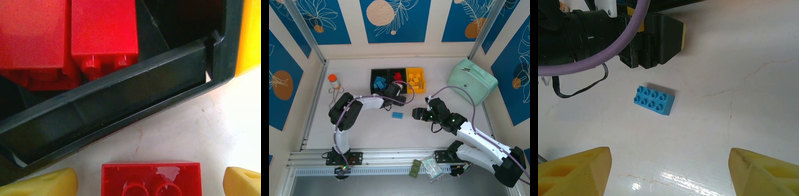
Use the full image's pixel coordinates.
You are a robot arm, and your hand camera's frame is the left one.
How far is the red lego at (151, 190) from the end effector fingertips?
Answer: Roughly 0.008 metres.
